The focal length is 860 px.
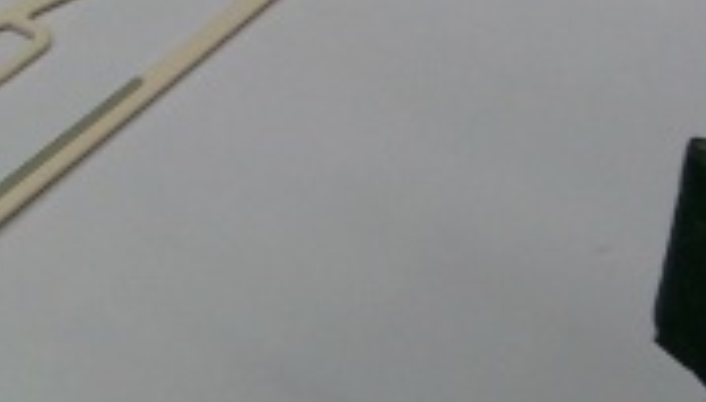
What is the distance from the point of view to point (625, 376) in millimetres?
248

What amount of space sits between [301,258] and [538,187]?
0.269ft

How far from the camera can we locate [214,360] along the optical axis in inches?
9.52

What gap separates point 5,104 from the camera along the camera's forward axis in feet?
1.010

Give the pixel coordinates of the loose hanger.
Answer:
(21, 68)

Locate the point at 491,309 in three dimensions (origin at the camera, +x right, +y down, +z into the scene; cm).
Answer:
(3.8, 3.0, 26.0)

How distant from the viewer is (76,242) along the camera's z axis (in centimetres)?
26.6

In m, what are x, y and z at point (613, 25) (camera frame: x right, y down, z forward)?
(0.100, -0.069, 0.352)

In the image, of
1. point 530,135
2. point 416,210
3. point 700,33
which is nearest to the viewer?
point 416,210

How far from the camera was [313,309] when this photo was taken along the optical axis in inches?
10.06

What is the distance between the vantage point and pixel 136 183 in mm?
285

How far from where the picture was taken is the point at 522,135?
30.9cm

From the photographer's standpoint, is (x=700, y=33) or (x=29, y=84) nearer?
(x=29, y=84)

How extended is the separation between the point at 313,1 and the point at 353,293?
148 millimetres

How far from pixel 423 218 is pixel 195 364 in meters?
0.087

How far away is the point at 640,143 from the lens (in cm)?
30.9

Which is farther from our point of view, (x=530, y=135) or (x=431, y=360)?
(x=530, y=135)
